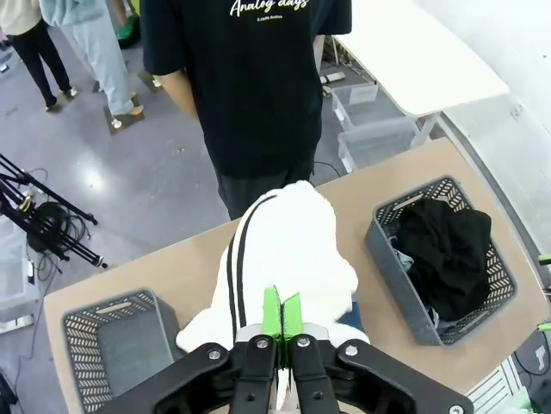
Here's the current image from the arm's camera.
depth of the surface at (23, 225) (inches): 46.3
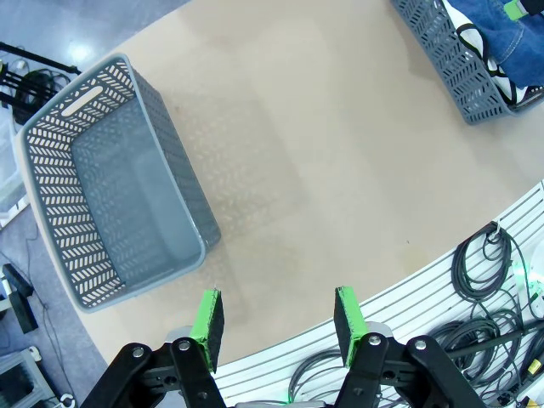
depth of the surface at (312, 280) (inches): 18.1
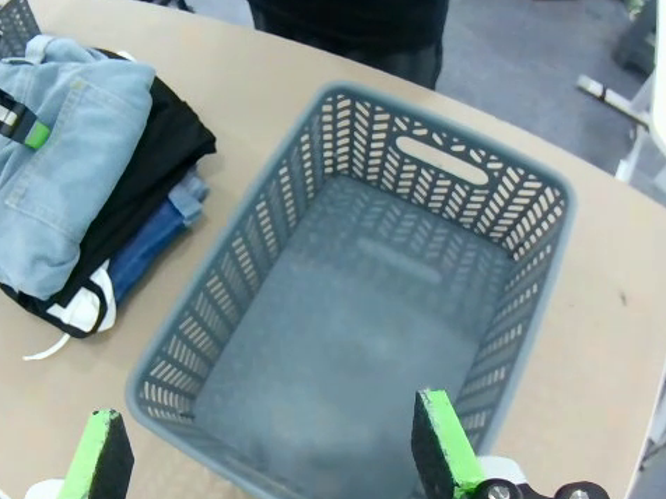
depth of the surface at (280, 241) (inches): 17.9
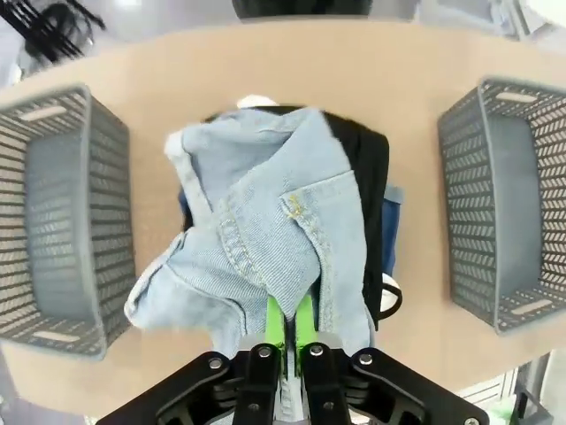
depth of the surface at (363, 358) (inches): 4.0
